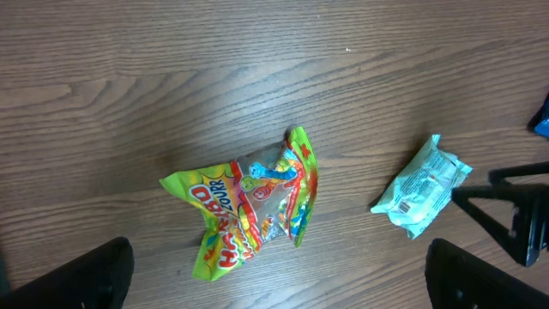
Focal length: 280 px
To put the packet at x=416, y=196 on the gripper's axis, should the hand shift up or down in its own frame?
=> down
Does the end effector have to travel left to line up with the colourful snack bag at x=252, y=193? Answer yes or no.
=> yes
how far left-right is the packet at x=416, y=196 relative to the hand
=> right by 17.6 cm
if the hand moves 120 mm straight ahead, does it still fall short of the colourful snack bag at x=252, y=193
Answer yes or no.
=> yes
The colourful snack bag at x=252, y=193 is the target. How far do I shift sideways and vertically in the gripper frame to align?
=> left by 2.4 cm, then down by 8.9 cm
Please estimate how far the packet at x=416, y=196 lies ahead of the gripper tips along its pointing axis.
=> around 21.8 cm
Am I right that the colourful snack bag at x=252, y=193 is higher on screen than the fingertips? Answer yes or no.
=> yes
